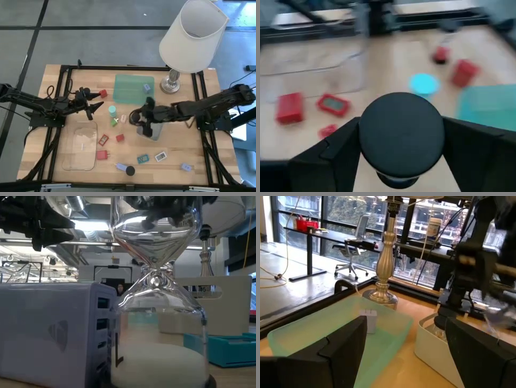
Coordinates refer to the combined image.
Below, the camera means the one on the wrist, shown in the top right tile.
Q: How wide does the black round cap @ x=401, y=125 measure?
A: 4.4 centimetres
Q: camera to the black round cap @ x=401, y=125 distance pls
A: 8.7 centimetres
